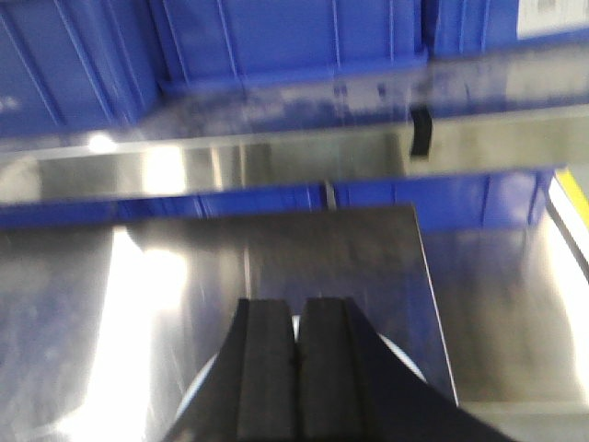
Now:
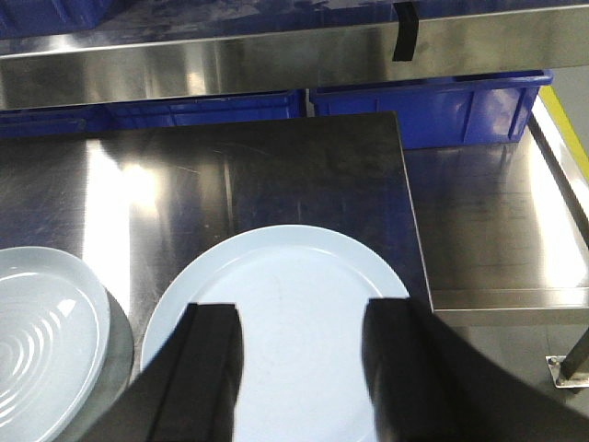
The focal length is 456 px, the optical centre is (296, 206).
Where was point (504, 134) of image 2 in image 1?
[523, 219]
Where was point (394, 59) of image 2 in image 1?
[411, 157]
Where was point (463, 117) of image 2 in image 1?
[481, 202]
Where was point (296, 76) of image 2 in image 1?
[319, 171]
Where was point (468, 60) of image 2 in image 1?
[482, 158]
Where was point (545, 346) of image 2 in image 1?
out of view
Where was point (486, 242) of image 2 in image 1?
[512, 331]
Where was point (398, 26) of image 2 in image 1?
[414, 127]
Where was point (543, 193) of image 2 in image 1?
[568, 280]
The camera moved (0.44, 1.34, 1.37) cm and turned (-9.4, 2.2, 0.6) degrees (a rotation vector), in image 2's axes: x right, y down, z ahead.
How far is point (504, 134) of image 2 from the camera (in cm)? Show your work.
In image 1: (523, 219)
Lens distortion: small
Without the rotation = (523, 219) rotated by (9.4, -2.2, -0.6) degrees = (503, 142)
Shift in y = 142 - 134 = 8 px, too small to triangulate
Estimated depth ≈ 100.8 cm
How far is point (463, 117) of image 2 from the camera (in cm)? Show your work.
In image 1: (481, 202)
Lens distortion: small
Without the rotation = (481, 202) rotated by (9.4, -2.2, -0.6) degrees = (463, 125)
Shift in y = 125 - 117 = 8 px, too small to triangulate
Estimated depth ≈ 97.8 cm
